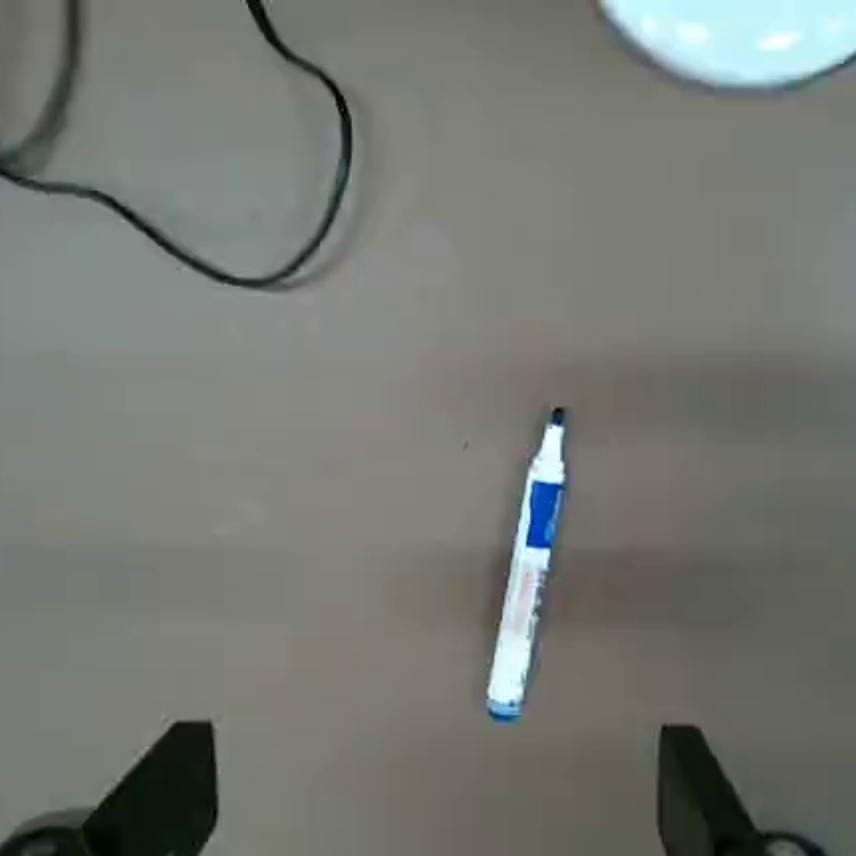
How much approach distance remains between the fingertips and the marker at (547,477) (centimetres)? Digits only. 16.6
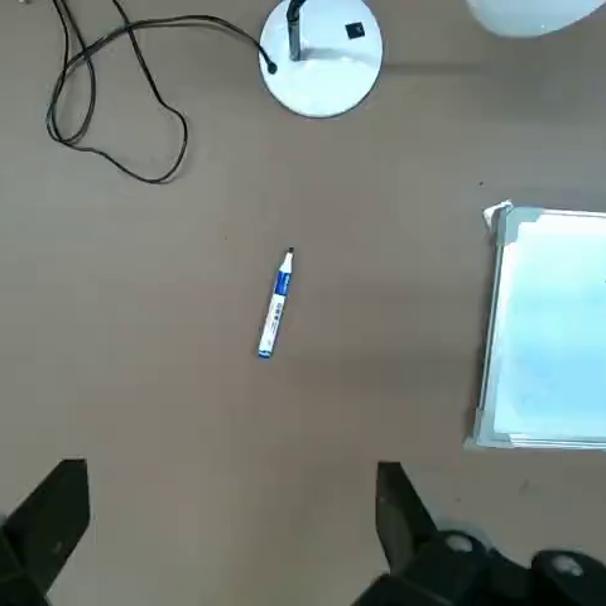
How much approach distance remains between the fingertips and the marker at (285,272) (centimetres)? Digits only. 43.6
